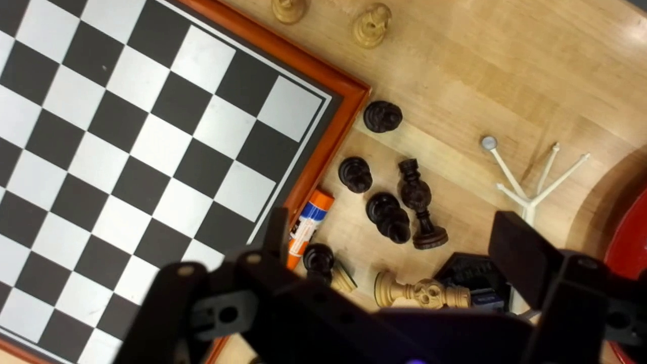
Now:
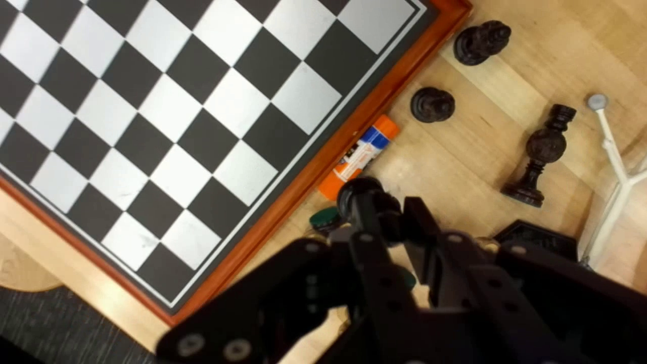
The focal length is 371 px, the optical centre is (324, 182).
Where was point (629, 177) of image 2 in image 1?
[530, 201]
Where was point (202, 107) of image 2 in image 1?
[151, 217]
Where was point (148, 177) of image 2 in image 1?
[112, 290]
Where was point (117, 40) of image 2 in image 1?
[60, 174]
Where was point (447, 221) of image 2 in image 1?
[394, 267]
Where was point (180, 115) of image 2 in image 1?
[132, 228]
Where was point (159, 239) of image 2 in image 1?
hidden
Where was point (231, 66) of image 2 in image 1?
[171, 177]
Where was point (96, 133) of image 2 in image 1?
[54, 261]
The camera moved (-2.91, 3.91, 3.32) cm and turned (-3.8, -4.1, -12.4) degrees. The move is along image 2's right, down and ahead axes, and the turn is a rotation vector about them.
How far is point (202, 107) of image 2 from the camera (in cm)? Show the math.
Match in image 1: (151, 217)
Lens distortion: small
With the camera's turn undone = (151, 217) rotated by (3.8, 4.1, 12.4) degrees = (182, 158)
Disparity in y = 158 − 107 = 51 px
Pixels from centre = 158 − 182 = -24 px
Depth = (focal length × move down − pixels from centre × move ahead) / disparity = (371 × 3.91 − (-24) × 3.32) / 51 = (1450.61 − (-79.68)) / 51 = 1530.29 / 51 = 30.0 cm
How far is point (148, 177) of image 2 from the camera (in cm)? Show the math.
Match in image 1: (112, 290)
Lens distortion: small
With the camera's turn undone = (112, 290) rotated by (3.8, 4.1, 12.4) degrees = (134, 218)
Disparity in y = 218 − 177 = 41 px
Pixels from centre = 218 − 182 = 36 px
Depth = (focal length × move down − pixels from centre × move ahead) / disparity = (371 × 3.91 − 36 × 3.32) / 41 = (1450.61 − 119.52) / 41 = 1331.09 / 41 = 32.5 cm
